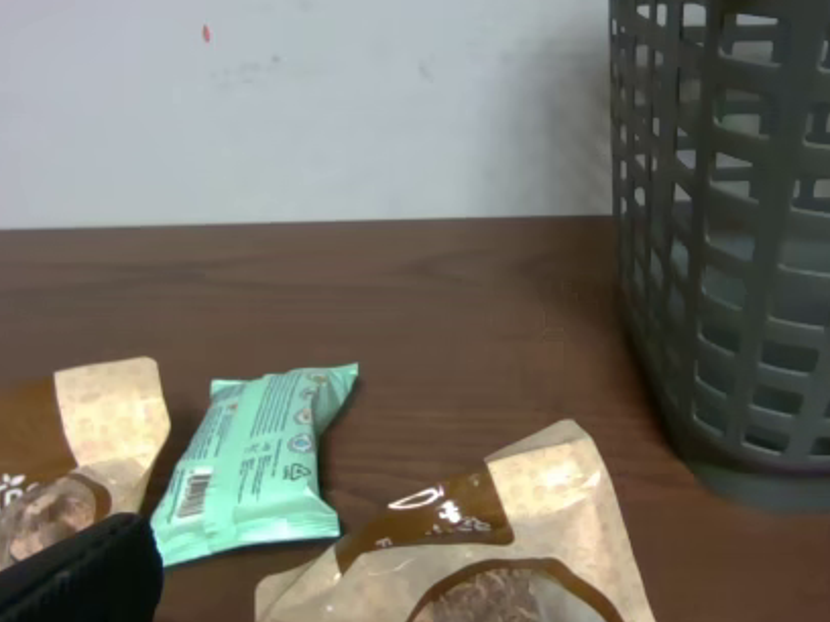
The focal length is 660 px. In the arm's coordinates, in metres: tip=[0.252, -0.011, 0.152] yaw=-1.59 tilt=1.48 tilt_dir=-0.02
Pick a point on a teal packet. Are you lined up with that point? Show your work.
Teal packet: pixel (243, 499)
Going straight down, the gripper lands: below the image
Error right in the image ≈ -0.102 m
Error up in the image ≈ 0.141 m
Image right, in the arm's axes = (cos(yaw), sin(yaw)) = (cos(-1.59), sin(-1.59)) = (-0.019, -1.000)
Image up, in the arm's axes = (-sin(yaw), cos(yaw)) = (1.000, -0.019)
Move = error right * image right + error up * image up = -0.102 * (-0.019, -1.000) + 0.141 * (1.000, -0.019) = (0.143, 0.099) m
New position = tip + move = (0.252, -0.011) + (0.143, 0.099) = (0.395, 0.088) m
Distance to move = sqrt(0.143^2 + 0.099^2) = 0.174 m
Lined up (within 0.02 m)? 0.174 >= 0.02, so no
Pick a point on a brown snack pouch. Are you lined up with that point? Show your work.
Brown snack pouch: pixel (481, 592)
Going straight down, the gripper lands: below the image
Error right in the image ≈ 0.001 m
Error up in the image ≈ 0.084 m
Image right, in the arm's axes = (cos(yaw), sin(yaw)) = (cos(-1.59), sin(-1.59)) = (-0.019, -1.000)
Image up, in the arm's axes = (-sin(yaw), cos(yaw)) = (1.000, -0.019)
Move = error right * image right + error up * image up = 0.001 * (-0.019, -1.000) + 0.084 * (1.000, -0.019) = (0.084, -0.003) m
New position = tip + move = (0.252, -0.011) + (0.084, -0.003) = (0.336, -0.014) m
Distance to move = sqrt(0.084^2 + (-0.003)^2) = 0.084 m
Lined up (within 0.02 m)? 0.084 >= 0.02, so no
